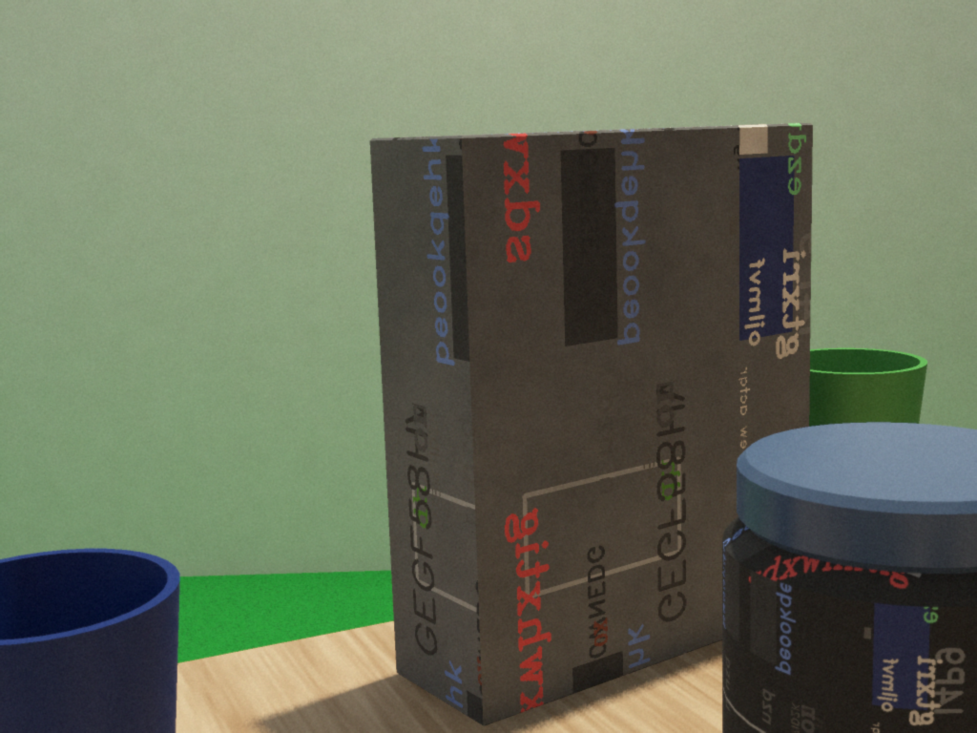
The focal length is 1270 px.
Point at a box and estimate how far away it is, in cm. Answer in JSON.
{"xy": [578, 390], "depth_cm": 44.8}
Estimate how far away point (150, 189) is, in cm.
303.5
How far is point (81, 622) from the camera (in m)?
0.341
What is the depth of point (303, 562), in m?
3.204
